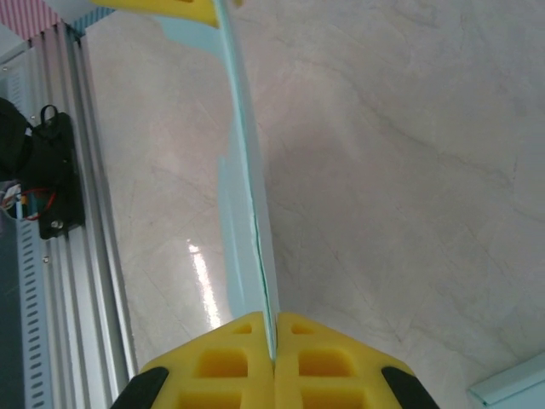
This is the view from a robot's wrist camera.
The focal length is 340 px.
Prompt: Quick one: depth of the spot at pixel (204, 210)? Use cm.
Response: 41cm

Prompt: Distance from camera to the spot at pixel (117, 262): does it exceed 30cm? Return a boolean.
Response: true

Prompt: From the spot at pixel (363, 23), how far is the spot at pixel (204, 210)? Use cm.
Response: 31cm

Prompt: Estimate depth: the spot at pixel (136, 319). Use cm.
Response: 39cm

